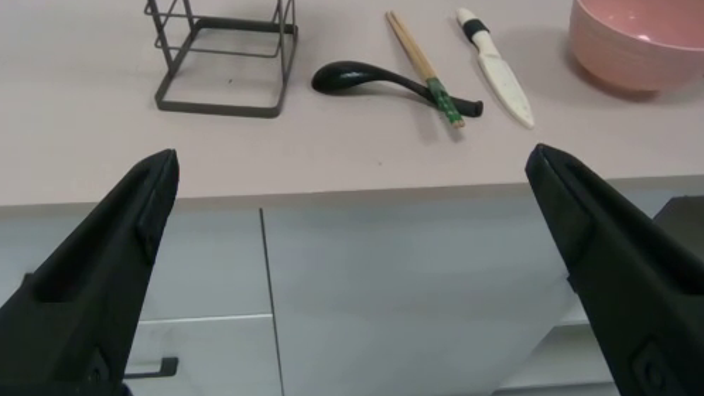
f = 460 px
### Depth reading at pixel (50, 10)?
53.4 cm

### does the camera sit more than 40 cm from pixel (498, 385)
yes

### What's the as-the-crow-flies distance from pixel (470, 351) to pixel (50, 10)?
72.0 cm

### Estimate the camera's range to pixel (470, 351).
68.9 cm

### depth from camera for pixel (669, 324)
7.9 cm

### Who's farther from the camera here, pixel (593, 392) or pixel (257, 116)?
pixel (593, 392)

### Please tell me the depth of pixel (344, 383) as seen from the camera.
73.9 cm

